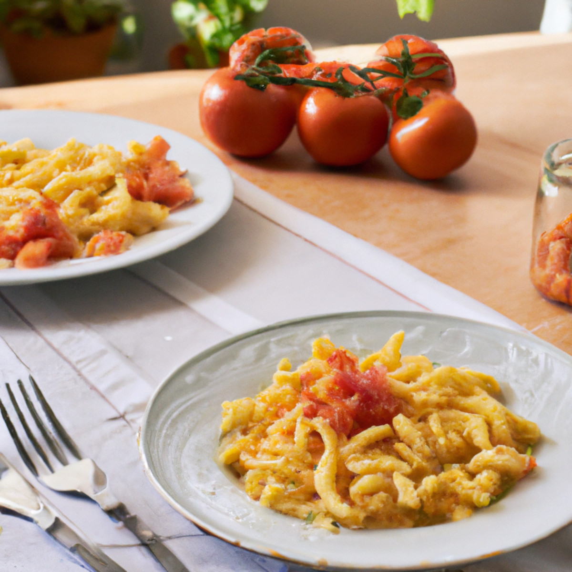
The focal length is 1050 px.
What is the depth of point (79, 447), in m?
0.494
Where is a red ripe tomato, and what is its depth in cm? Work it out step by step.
Pixel: (245, 114)
Edges: (199, 99), (291, 130)
Span in the image = √((291 - 199)² + (130 - 99)²) = 97 px
True span ≈ 7.6 cm
Depth = focal length · true span / span in the image = 1050 · 7.6 / 97 = 82.3 cm
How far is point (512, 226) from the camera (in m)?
0.719
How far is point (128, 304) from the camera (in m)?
0.620
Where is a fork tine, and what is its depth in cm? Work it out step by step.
Pixel: (27, 429)
Edges: (5, 384), (52, 471)
Span in the image = √((52 - 5)² + (471 - 384)²) = 99 px
True span ≈ 4.6 cm
Depth = focal length · true span / span in the image = 1050 · 4.6 / 99 = 48.8 cm
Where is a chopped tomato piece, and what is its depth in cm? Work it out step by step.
Pixel: (351, 395)
Edges: (302, 389), (400, 403)
Span in the image = √((400 - 302)² + (403 - 389)²) = 99 px
True span ≈ 4.5 cm
Depth = focal length · true span / span in the image = 1050 · 4.5 / 99 = 47.7 cm
